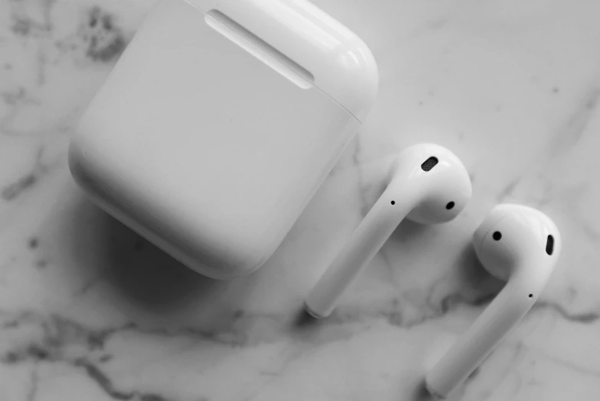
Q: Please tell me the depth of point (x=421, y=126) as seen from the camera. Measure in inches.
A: approx. 7.1 inches
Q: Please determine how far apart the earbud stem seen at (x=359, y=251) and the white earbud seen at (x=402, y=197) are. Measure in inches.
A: approx. 0.5 inches
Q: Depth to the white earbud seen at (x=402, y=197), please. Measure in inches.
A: approx. 6.6 inches
